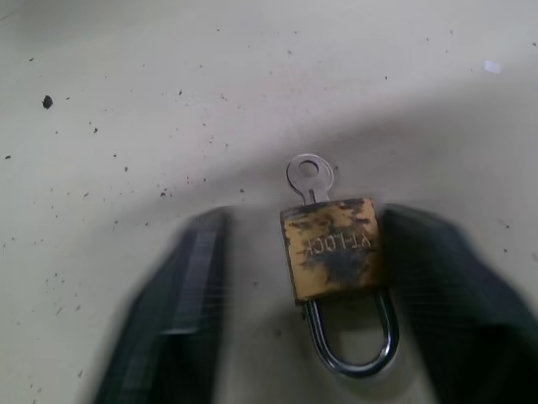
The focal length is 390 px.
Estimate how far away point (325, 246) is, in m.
0.093
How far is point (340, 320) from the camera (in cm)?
9.2
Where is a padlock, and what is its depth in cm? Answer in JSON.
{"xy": [330, 236], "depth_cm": 9.4}
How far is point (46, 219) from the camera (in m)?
0.103
